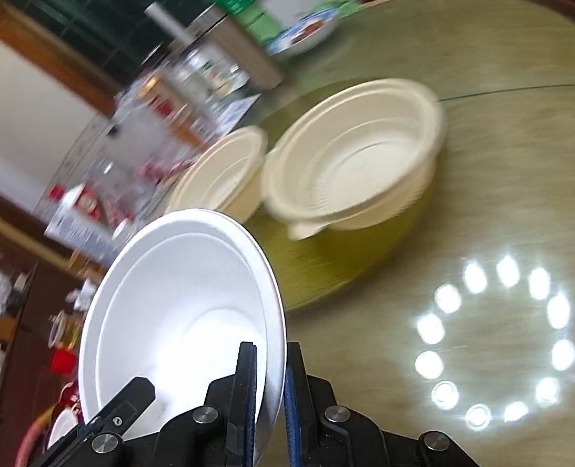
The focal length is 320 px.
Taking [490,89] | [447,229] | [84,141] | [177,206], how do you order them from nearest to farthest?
[447,229]
[490,89]
[177,206]
[84,141]

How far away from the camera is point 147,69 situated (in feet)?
1.742

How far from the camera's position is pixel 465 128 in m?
0.267

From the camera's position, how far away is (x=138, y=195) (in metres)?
0.545

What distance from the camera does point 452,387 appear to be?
0.164m

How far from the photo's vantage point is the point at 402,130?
0.256 meters

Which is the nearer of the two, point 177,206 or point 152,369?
point 152,369

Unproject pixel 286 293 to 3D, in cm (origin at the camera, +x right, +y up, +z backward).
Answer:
(-0.1, -4.9, -26.4)

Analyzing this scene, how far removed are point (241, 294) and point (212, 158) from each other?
26.8 centimetres

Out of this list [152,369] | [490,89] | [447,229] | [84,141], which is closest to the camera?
[152,369]

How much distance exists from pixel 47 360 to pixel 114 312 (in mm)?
1323

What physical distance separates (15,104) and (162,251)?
1858 millimetres

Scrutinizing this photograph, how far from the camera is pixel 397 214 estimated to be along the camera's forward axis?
243mm

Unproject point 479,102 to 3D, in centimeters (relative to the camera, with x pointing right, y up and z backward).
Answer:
(19.6, 13.9, -27.1)

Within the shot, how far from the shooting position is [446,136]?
0.275m

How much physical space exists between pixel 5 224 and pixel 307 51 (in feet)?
5.771

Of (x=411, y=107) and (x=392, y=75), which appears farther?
(x=392, y=75)

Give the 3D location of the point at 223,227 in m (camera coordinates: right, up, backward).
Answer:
(-0.028, 0.003, -0.142)

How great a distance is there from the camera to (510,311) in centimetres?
16.7

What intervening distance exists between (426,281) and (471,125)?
0.542ft

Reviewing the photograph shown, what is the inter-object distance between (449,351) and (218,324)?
14.8 cm

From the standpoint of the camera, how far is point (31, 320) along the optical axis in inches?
42.60

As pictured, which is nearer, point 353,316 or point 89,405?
point 89,405
